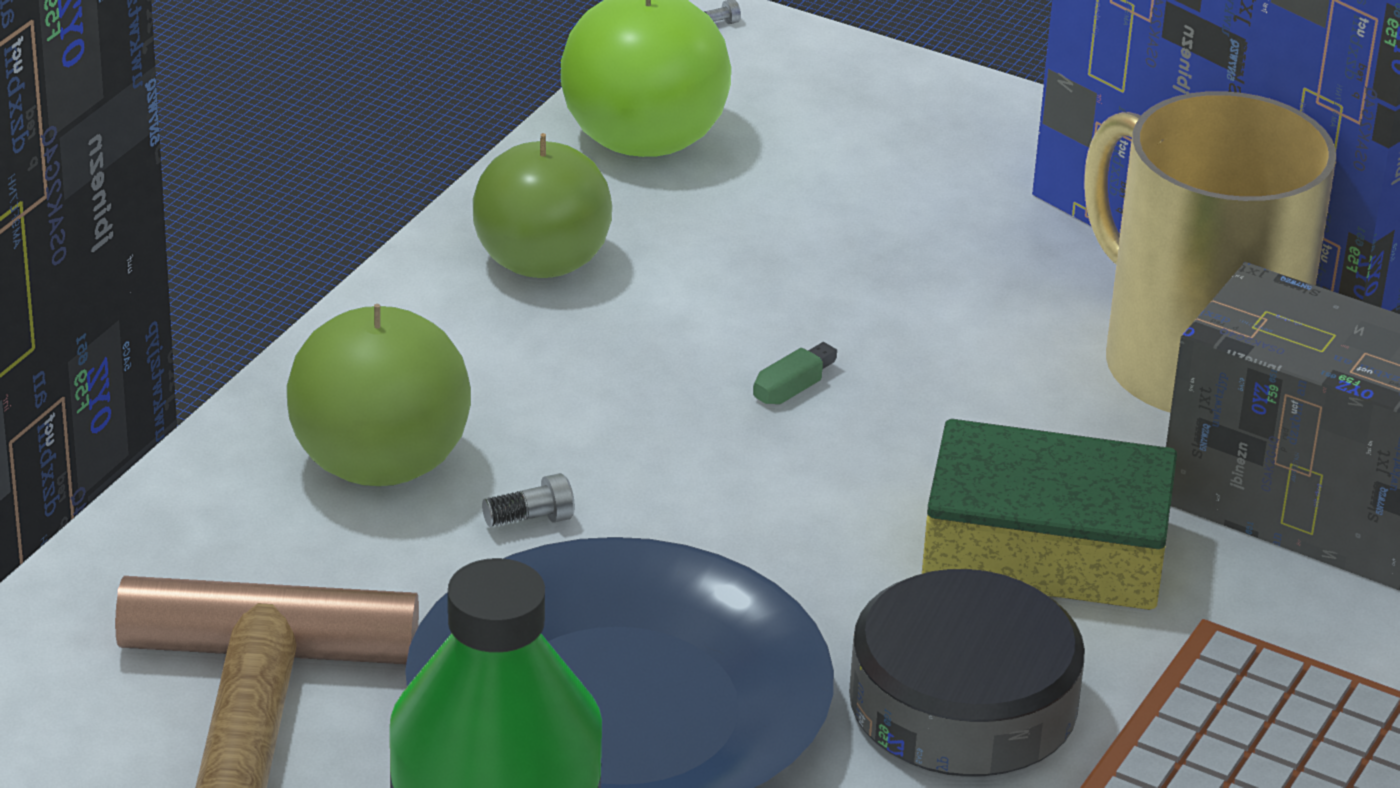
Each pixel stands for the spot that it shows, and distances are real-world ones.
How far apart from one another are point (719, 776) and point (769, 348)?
282 millimetres

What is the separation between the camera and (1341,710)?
1.37m

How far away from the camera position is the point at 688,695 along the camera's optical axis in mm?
1377

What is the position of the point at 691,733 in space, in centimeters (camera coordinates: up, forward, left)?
(-12.4, 136.0, 0.3)

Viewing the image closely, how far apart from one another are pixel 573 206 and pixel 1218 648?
0.35m

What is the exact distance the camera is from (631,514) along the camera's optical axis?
4.822ft

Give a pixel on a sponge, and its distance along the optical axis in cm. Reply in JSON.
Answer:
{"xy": [1052, 511], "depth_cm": 142.1}

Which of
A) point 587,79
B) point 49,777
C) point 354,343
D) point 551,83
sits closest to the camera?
point 49,777

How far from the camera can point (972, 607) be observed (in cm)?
137.5

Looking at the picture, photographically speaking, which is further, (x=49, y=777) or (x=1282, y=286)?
(x=1282, y=286)

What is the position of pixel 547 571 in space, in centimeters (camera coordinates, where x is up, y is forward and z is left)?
(-6.7, 141.4, 5.8)

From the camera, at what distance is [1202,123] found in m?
1.54

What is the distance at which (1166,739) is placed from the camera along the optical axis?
1.35m

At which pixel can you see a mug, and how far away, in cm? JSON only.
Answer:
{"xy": [1198, 227], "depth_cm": 148.2}

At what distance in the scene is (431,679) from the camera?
3.796ft

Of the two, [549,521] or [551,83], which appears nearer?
[549,521]

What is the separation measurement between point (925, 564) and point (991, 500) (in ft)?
0.12

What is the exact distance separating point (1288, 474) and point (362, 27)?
85.65 inches

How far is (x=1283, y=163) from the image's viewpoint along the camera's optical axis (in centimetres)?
154.0
